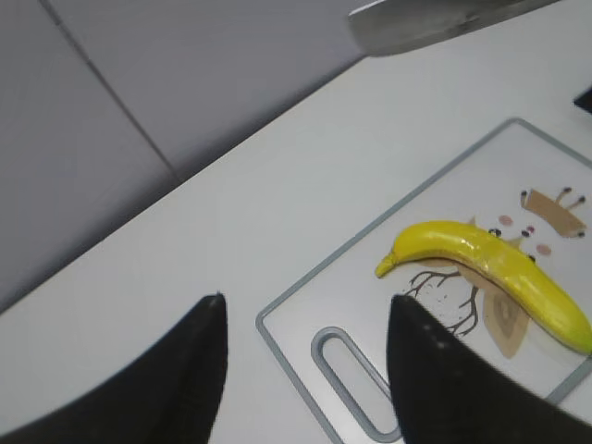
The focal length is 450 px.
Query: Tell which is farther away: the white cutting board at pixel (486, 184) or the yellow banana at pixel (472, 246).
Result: the white cutting board
